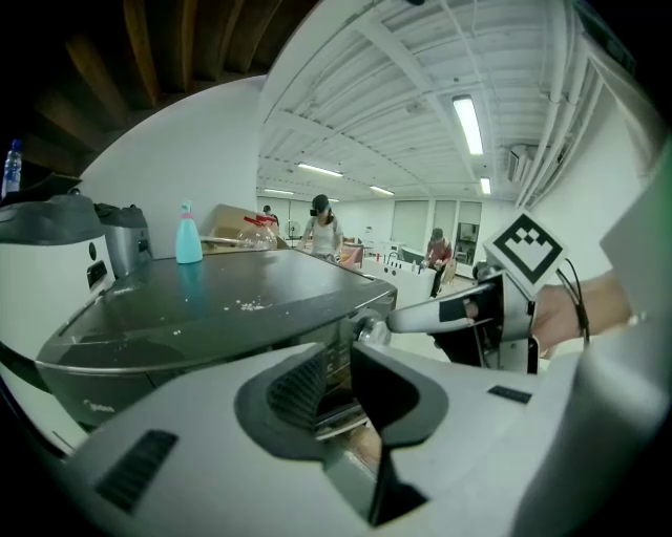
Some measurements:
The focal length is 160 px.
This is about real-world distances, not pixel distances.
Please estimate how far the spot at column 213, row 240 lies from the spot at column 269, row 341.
81 centimeters

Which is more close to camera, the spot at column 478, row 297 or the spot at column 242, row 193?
The spot at column 478, row 297

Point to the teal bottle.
column 189, row 236

